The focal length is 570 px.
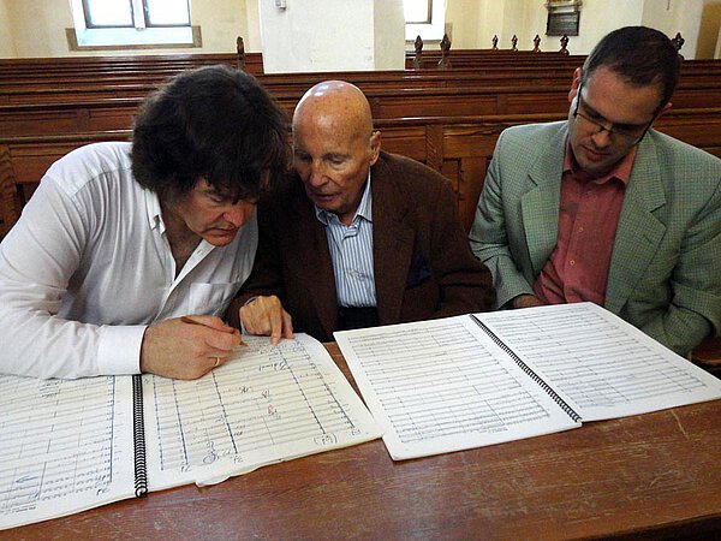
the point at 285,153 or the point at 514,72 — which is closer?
the point at 285,153

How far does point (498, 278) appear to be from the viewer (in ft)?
6.08

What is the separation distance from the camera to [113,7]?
442 inches

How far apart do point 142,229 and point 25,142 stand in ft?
3.17

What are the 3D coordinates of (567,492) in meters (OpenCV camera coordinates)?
(0.29, 0.31, 0.81)

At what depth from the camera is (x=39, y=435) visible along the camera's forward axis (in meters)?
0.94

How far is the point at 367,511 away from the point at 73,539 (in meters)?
0.38

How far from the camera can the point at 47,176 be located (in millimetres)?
1319

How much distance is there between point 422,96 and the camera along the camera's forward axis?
3.51 m

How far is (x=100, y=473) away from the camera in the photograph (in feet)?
2.77

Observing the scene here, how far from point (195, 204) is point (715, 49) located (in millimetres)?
9914

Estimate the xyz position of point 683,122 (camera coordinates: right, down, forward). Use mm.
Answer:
(1450, -667, 2582)

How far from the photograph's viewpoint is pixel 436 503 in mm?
796

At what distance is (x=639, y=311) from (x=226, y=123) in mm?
1368

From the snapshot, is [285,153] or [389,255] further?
[389,255]

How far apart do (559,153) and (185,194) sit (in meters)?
1.20

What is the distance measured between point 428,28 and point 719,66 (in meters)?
7.59

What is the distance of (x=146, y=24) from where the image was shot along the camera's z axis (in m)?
11.4

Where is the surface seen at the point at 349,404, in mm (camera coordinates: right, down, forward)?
(-20, 239, 1024)

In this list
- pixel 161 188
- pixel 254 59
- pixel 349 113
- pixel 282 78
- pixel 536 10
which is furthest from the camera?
pixel 536 10

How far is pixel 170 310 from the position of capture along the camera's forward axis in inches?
60.1

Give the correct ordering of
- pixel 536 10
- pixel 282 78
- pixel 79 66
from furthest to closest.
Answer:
1. pixel 536 10
2. pixel 79 66
3. pixel 282 78

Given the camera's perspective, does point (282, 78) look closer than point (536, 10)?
Yes
